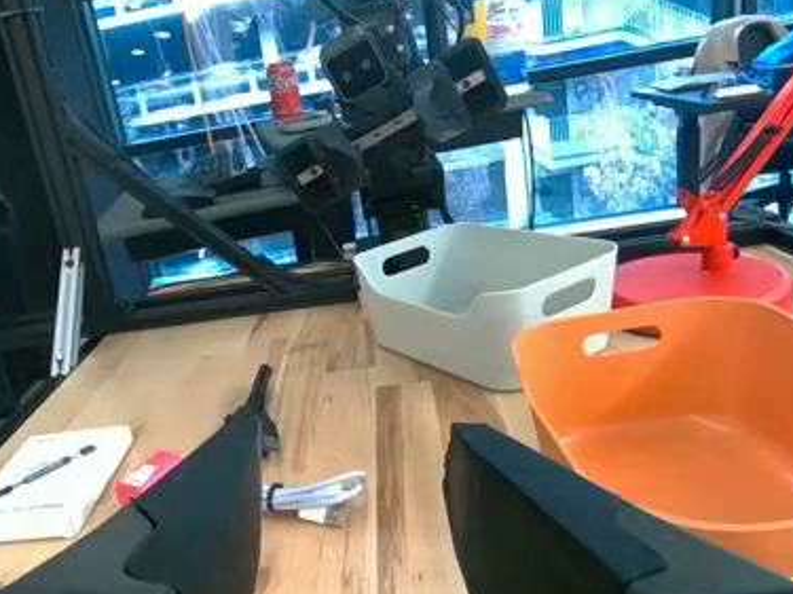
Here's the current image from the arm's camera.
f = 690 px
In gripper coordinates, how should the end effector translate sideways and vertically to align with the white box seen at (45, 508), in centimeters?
left by 17.4; down by 21.0

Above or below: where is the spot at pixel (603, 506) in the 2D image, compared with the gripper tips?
below

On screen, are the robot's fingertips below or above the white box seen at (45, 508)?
above

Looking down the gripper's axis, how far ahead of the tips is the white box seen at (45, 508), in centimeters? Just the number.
27.5

